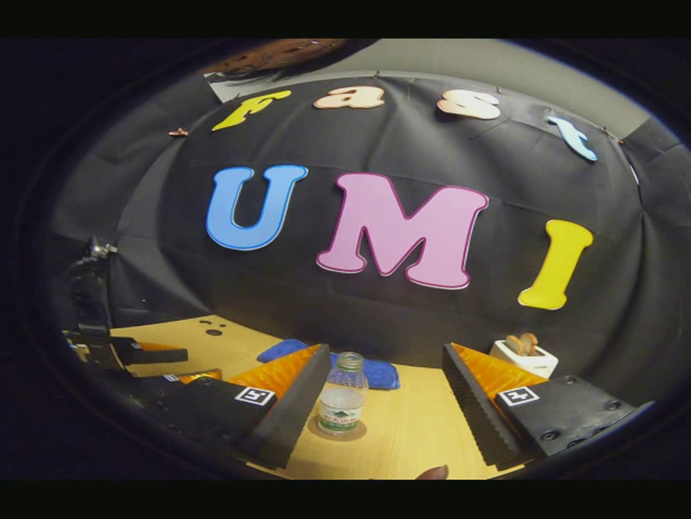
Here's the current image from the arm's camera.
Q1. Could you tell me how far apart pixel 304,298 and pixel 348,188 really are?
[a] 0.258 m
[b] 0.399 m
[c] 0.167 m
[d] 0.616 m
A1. [b]

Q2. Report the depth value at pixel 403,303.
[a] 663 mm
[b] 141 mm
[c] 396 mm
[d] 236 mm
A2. [a]

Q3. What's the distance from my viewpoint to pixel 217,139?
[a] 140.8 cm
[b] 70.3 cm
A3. [b]

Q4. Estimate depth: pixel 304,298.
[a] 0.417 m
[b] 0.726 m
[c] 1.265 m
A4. [b]

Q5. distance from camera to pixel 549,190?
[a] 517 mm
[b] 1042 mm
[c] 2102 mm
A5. [a]

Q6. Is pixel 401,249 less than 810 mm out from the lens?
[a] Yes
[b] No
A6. [a]

